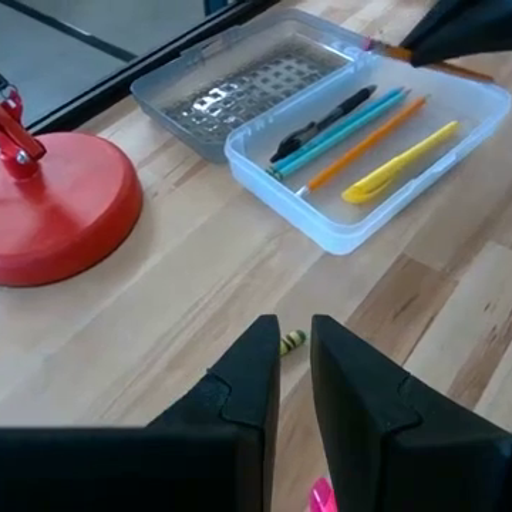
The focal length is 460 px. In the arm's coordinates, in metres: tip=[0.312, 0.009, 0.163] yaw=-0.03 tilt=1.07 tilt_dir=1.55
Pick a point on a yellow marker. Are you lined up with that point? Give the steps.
Yellow marker: pixel (404, 161)
Going straight down, the gripper lands at: (284, 510)
Gap right in the image ≈ 0.107 m
Gap up in the image ≈ 0.250 m
Image right, in the arm's axes = (cos(yaw), sin(yaw)) = (cos(-0.03), sin(-0.03)) = (1.000, -0.030)
Image up, in the arm's axes = (-sin(yaw), cos(yaw)) = (0.030, 1.000)
Move = gap right × image right + gap up × image up = 0.107 × (1.000, -0.030) + 0.250 × (0.030, 1.000) = (0.114, 0.247) m
Target = tip + move = (0.312, 0.009) + (0.114, 0.247) = (0.426, 0.256) m
Length of the move = √(0.114² + 0.247²) = 0.272 m
Lined up (within 0.02 m)? 0.272 ≥ 0.02, so no
